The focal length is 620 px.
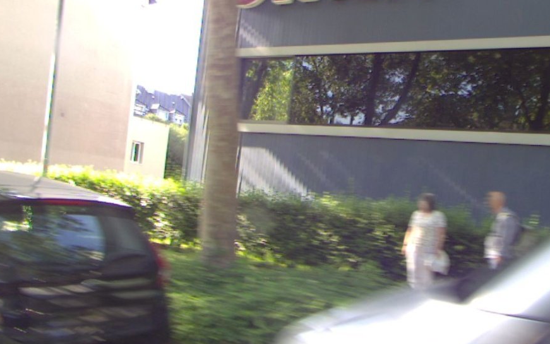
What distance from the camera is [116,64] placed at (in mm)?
37228

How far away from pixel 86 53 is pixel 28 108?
183 inches

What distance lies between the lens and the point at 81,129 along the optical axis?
35.5m

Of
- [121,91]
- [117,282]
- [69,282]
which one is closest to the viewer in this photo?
[69,282]

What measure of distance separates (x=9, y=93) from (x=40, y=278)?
3154cm

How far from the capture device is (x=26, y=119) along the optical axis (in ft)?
108

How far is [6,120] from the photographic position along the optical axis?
32.0 m

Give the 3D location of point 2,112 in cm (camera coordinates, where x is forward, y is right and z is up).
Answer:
(3183, -1308, 263)

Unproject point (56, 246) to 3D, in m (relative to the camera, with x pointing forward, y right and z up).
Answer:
(3.44, -1.16, -0.39)

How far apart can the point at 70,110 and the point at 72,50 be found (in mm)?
2998

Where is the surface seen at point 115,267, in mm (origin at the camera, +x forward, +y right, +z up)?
(3505, -875, -517)

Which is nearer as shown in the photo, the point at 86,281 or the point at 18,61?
the point at 86,281

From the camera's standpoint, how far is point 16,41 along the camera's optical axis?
32.4 meters

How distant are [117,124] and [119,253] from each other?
3479 cm

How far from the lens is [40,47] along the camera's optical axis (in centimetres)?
3340

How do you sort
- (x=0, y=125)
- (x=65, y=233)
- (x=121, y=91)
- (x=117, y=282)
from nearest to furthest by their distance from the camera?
1. (x=117, y=282)
2. (x=65, y=233)
3. (x=0, y=125)
4. (x=121, y=91)

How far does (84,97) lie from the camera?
35.6 meters

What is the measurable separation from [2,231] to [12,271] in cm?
142

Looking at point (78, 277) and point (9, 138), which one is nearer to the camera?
point (78, 277)

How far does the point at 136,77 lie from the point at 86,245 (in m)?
36.2

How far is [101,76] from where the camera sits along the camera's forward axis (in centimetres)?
3644

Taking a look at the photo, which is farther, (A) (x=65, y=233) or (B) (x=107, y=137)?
(B) (x=107, y=137)

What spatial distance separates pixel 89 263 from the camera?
11.1 feet
